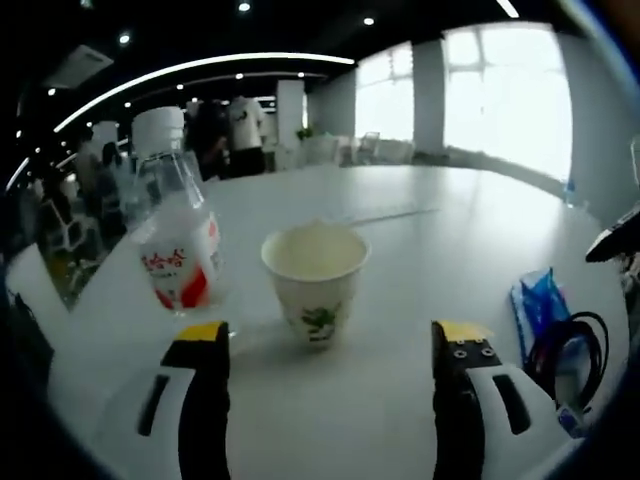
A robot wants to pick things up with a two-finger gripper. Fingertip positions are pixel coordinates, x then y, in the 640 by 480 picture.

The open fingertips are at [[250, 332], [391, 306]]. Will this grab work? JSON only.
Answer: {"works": false, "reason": "slips"}

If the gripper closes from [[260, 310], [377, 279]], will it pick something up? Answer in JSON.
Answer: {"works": true}

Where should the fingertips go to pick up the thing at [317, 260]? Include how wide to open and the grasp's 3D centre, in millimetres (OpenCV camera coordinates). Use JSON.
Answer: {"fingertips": [[255, 283], [376, 277]], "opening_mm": 90, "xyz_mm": [-9, 35, 151]}

